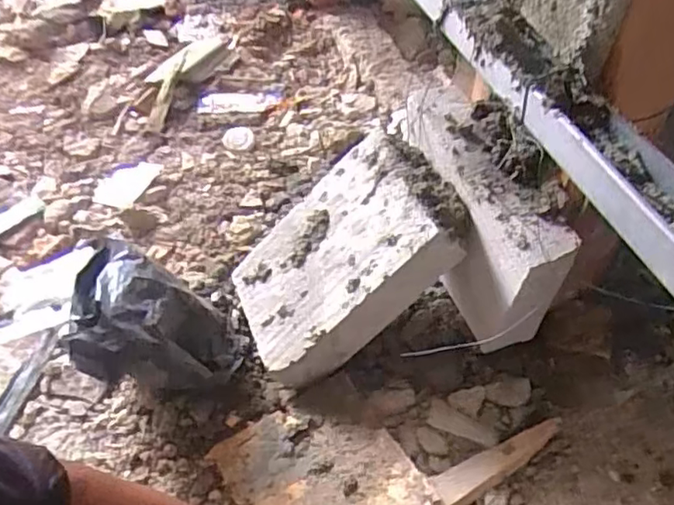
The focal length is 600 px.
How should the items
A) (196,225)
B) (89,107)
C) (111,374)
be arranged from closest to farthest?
1. (111,374)
2. (196,225)
3. (89,107)

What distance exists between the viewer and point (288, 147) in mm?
1052

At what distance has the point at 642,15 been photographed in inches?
18.94

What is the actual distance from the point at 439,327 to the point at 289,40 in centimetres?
67.7

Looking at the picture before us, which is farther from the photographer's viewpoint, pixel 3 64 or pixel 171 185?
pixel 3 64

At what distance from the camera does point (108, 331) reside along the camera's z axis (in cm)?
61.9

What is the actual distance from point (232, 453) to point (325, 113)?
63.3cm

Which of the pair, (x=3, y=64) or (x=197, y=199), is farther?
(x=3, y=64)

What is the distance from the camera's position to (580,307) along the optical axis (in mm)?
753

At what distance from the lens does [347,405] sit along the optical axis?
0.73 metres

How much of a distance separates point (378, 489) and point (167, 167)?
63.1cm

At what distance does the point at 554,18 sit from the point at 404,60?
613 millimetres

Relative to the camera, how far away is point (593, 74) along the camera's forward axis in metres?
0.52

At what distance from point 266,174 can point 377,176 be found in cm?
33.5

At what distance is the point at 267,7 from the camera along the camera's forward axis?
3.838 ft

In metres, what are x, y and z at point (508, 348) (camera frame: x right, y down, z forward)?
(0.221, 0.123, 0.754)

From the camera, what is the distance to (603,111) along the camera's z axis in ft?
1.75

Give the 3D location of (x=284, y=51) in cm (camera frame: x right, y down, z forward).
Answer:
(-9.9, -38.4, 114.9)

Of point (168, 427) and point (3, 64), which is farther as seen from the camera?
point (3, 64)

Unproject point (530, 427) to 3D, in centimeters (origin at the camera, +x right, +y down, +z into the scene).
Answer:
(22.9, 20.7, 69.2)

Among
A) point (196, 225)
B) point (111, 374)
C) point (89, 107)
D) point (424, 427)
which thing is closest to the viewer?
point (111, 374)

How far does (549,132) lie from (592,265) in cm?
26.2

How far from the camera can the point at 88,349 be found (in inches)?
24.20
